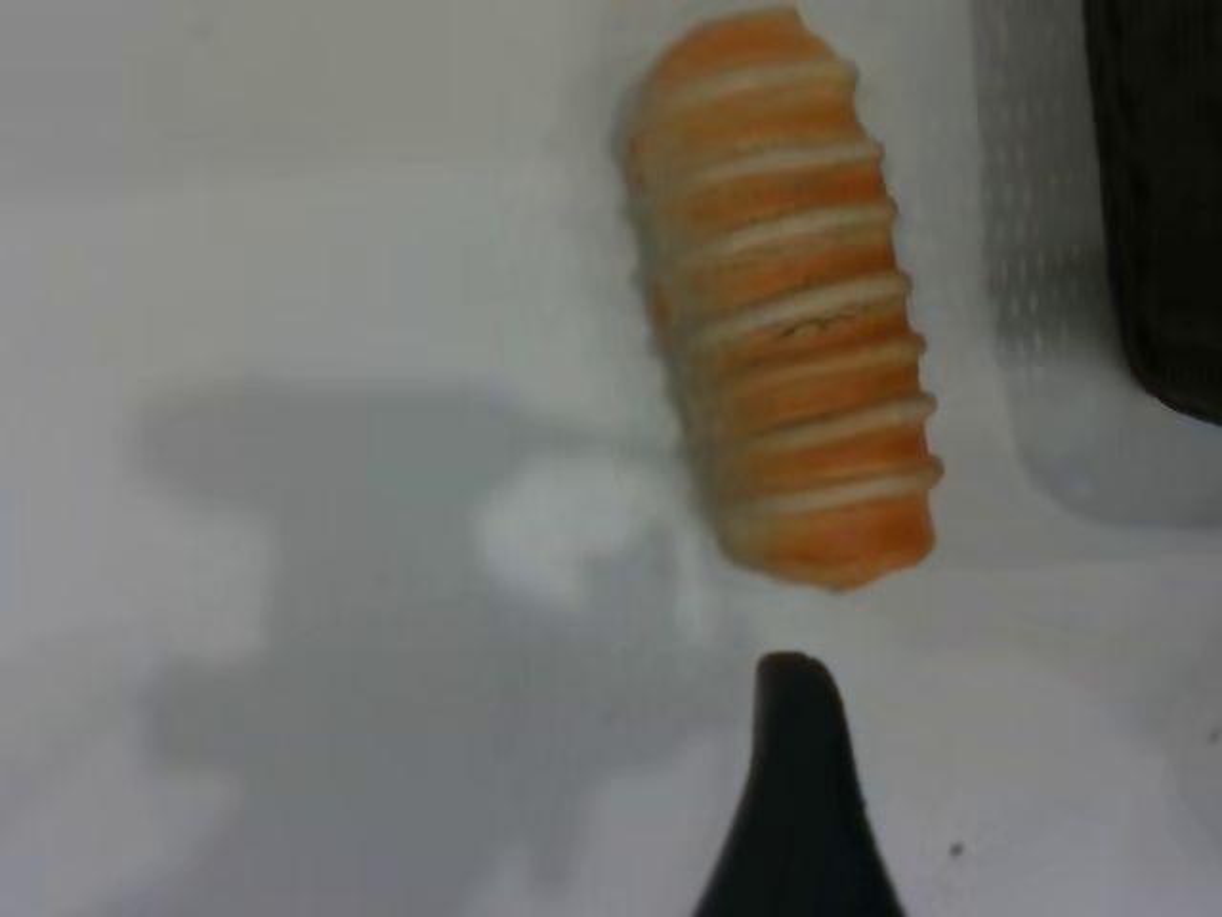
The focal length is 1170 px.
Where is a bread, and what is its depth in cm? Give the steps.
Pixel: (766, 211)
Opposite edges: (657, 329), (905, 278)
Apparent size = sqrt((905 - 657)**2 + (329 - 278)**2) = 253 px
Actual size ~ 6.5 cm
Distance from the camera = focal length * actual size / apparent size = 1170 * 6.5 / 253 = 30.1 cm
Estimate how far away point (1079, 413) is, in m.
0.34
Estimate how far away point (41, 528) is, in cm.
28.1
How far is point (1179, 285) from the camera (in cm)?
32.1
